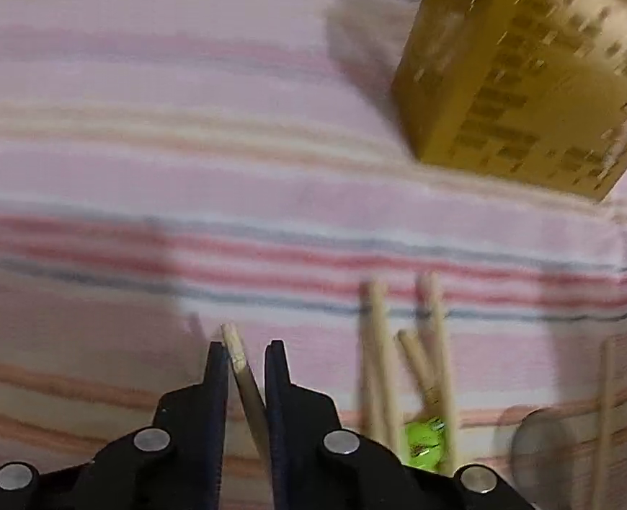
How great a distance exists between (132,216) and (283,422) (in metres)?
0.121

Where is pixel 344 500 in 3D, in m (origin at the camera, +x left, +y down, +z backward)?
(-0.006, 0.040, -0.064)

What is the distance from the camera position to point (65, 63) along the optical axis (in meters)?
0.213

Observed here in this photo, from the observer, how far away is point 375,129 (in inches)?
9.15

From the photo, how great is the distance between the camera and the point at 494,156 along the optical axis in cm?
22.7

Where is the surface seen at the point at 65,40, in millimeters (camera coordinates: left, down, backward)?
(151, -136, -225)

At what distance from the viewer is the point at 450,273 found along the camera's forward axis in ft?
0.623

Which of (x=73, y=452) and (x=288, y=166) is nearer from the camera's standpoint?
(x=73, y=452)

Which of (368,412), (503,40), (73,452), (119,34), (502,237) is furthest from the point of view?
(119,34)

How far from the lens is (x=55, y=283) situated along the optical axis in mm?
145

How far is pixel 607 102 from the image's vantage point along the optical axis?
0.635 feet

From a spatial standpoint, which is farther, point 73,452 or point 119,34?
point 119,34

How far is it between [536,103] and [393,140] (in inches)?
3.18

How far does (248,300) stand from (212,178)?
0.197ft

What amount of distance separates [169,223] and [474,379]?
13.7cm

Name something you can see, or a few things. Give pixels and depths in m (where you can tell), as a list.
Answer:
- spoon (545, 448): 0.153 m
- pink striped tablecloth (29, 192): 0.163 m
- wooden chopstick (249, 408)
- green-handled utensil (424, 437): 0.143 m
- long stick (606, 437)
- yellow perforated utensil holder (534, 55): 0.174 m

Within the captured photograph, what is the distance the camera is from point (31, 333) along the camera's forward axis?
133 mm

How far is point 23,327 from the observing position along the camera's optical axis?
0.133m
